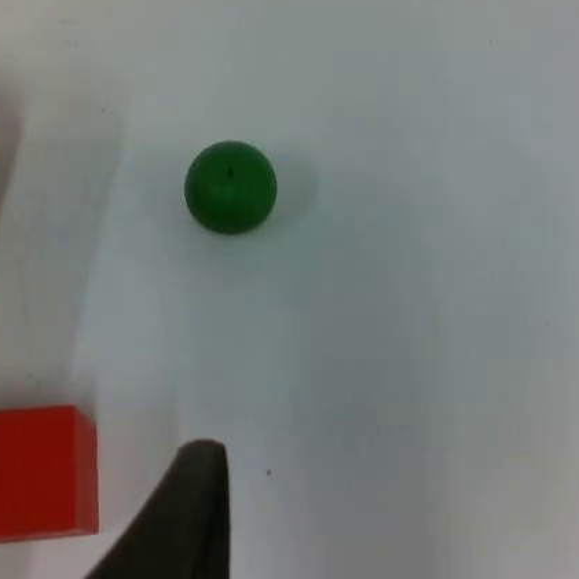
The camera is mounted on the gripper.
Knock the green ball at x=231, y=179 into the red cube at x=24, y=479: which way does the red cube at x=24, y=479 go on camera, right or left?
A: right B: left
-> B
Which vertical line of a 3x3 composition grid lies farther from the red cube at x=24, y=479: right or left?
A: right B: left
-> A
